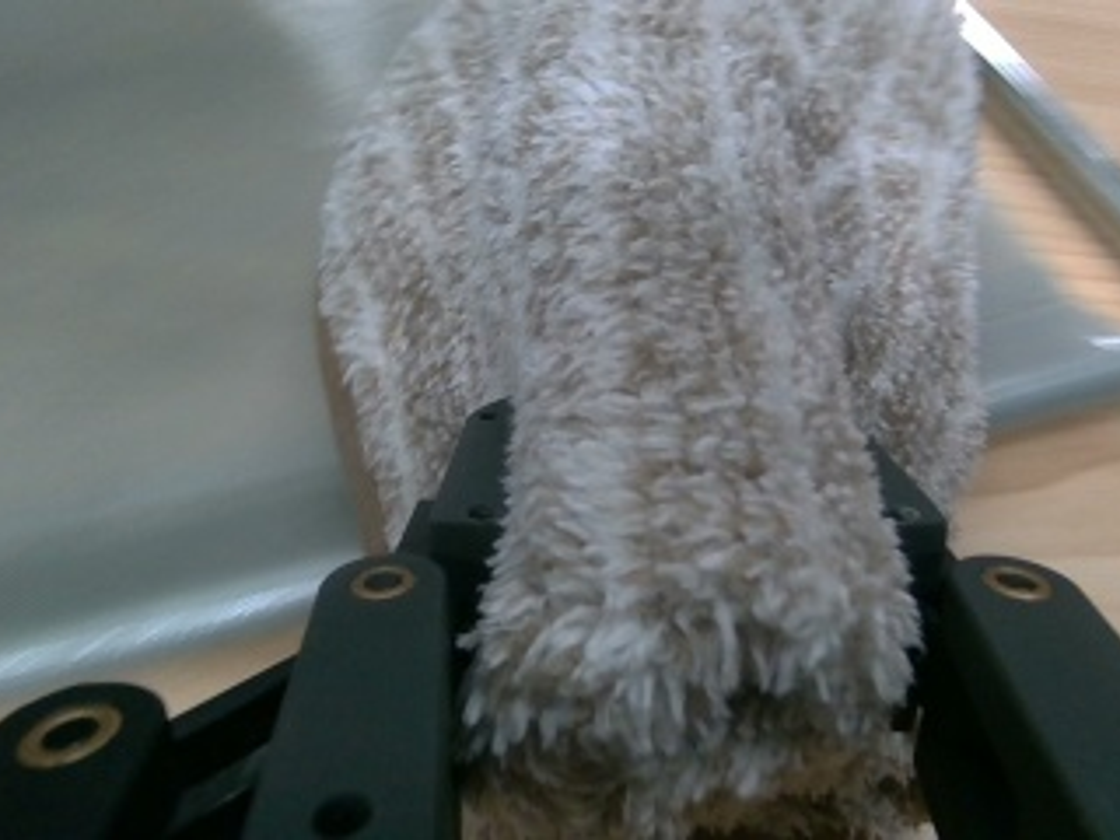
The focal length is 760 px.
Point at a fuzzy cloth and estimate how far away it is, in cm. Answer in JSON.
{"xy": [677, 351], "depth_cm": 8.0}
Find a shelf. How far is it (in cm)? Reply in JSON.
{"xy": [64, 316], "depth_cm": 15.1}
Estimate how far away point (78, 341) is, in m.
0.15
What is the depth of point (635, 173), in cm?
9.4
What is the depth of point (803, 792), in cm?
7.4
